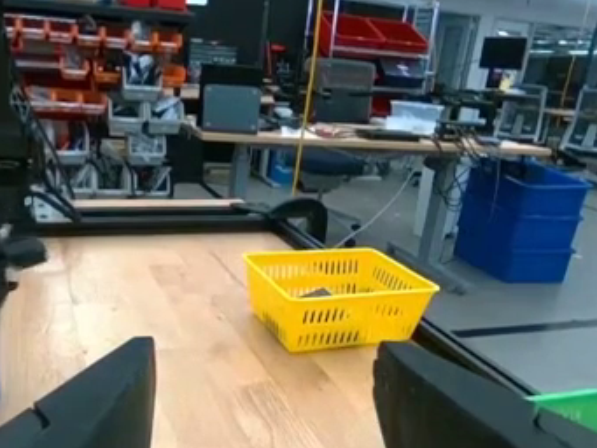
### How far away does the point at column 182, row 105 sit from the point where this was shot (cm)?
233.4 centimeters.

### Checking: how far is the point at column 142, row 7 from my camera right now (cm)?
214.1 centimeters.

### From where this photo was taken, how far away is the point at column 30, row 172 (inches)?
26.2 inches.

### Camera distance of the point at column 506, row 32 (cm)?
534.9 centimeters.

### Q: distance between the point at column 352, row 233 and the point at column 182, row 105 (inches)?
62.8 inches.

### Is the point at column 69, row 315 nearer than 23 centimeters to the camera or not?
No.

